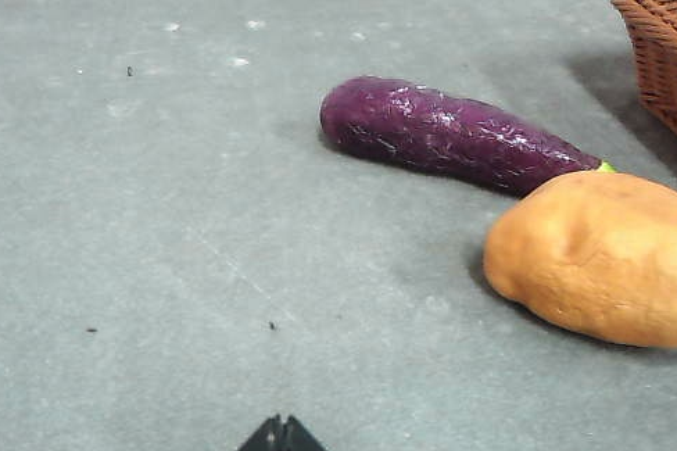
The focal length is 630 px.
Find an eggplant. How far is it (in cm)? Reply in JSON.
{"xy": [396, 121], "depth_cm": 32.8}
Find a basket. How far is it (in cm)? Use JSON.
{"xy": [676, 81], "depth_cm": 35.1}
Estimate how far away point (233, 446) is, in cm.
21.5
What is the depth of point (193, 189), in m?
0.330
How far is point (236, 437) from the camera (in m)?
0.217
